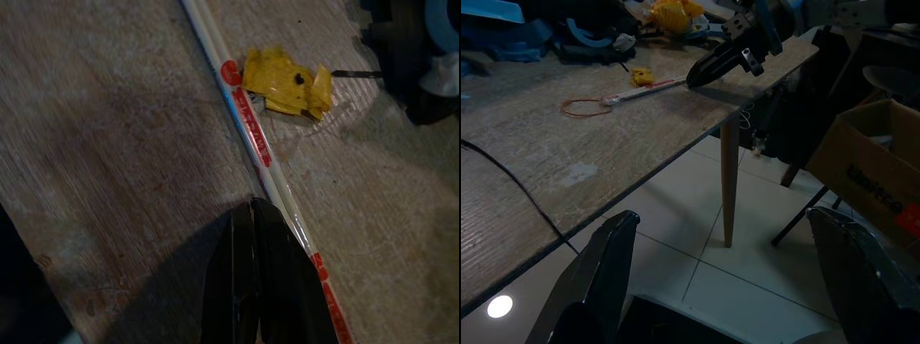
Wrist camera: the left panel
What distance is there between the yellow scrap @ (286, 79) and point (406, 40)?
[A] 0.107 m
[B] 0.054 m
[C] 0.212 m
B
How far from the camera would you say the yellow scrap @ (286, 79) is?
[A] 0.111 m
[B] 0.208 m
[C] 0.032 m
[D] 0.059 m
A
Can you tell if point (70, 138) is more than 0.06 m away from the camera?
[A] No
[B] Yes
B
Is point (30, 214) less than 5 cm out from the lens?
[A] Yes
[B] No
B
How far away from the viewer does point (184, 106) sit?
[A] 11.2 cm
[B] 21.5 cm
A
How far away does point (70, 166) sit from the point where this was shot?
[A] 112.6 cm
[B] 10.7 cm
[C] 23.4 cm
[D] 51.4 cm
B
